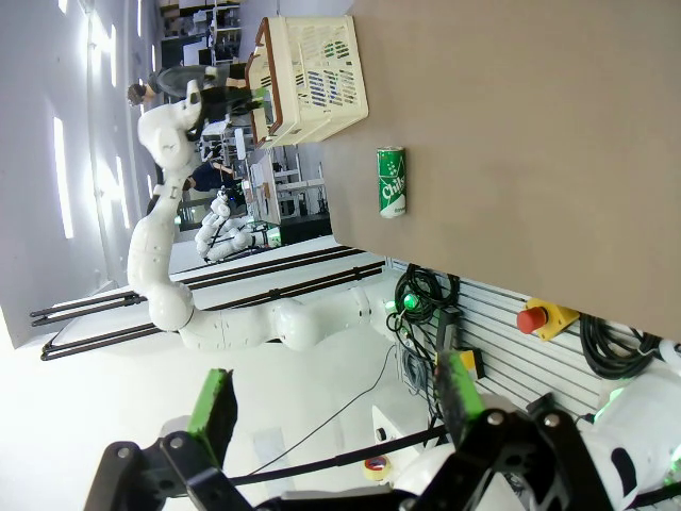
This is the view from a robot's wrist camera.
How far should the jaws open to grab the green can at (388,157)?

4.9 centimeters

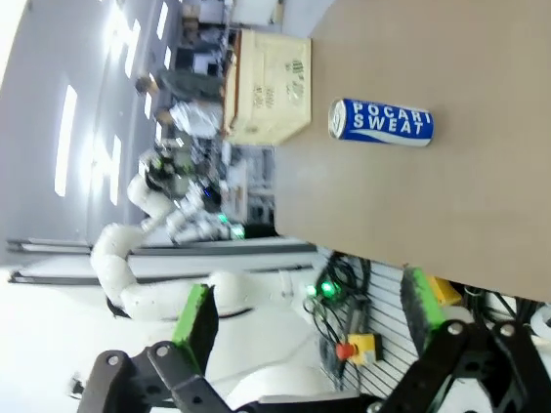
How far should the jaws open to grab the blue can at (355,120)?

4.9 centimeters

